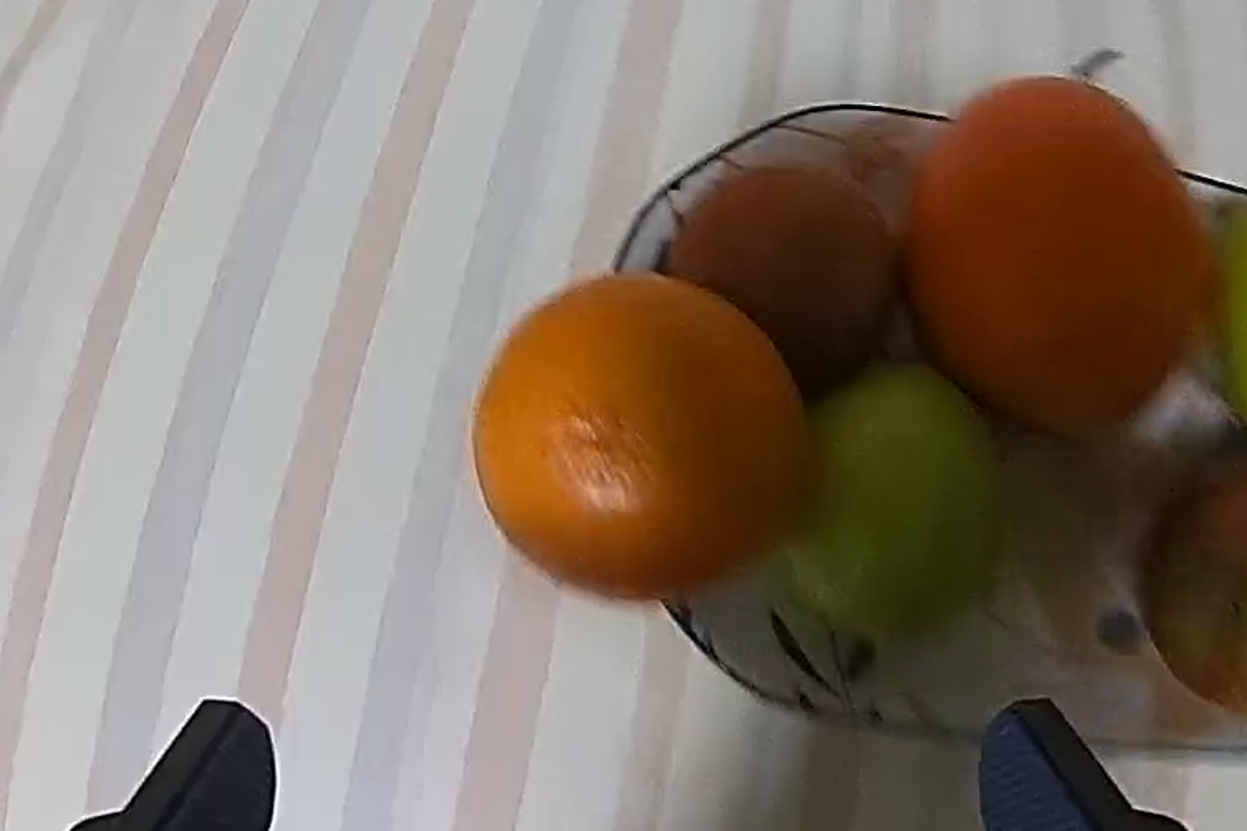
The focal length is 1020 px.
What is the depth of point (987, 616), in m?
0.24
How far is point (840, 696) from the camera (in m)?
0.22
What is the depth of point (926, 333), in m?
0.22
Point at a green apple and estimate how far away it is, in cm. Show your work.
Pixel: (895, 548)
Opposite edges: (875, 638), (927, 368)
Size in pixels = √((927 - 875)² + (638 - 368)²) = 275 px
Real size ≈ 5.8 cm
Depth = focal length × real size / size in pixels = 1020 × 5.8 / 275 = 21.5 cm
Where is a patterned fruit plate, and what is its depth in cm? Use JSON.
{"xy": [1060, 631], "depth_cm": 23.7}
